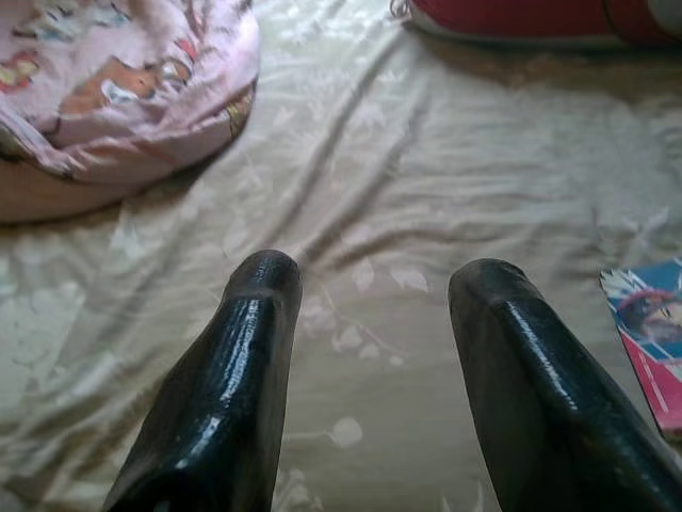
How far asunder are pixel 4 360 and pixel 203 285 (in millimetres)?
166

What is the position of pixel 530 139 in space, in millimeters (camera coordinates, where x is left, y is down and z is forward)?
(-240, -152, 547)

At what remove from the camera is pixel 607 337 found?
351mm

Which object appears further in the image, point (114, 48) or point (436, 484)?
point (114, 48)

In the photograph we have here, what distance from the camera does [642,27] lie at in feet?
2.086

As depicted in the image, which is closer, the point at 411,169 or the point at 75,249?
the point at 75,249

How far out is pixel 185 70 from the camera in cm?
60.6

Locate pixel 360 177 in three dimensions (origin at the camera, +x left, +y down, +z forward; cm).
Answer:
(-2.1, -9.3, 49.8)

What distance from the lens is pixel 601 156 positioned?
519 mm

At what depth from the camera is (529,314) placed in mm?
72

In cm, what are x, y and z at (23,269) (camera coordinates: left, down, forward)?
(31.1, 1.1, 41.9)

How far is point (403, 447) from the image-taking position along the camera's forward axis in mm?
302

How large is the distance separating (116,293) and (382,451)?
27.1 centimetres

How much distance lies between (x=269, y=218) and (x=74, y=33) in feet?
1.960

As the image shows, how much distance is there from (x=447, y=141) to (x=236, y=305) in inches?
20.52

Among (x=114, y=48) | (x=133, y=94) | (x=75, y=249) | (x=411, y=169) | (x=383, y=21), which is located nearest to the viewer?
(x=75, y=249)

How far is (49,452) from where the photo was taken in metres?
0.305

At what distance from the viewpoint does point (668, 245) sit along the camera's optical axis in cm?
41.2

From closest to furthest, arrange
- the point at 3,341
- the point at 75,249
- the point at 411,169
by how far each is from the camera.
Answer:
the point at 3,341 < the point at 75,249 < the point at 411,169

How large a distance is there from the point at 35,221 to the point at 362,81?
18.32 inches

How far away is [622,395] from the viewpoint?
0.201ft

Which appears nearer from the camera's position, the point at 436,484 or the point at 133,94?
the point at 436,484

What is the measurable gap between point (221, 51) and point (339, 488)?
1.905ft
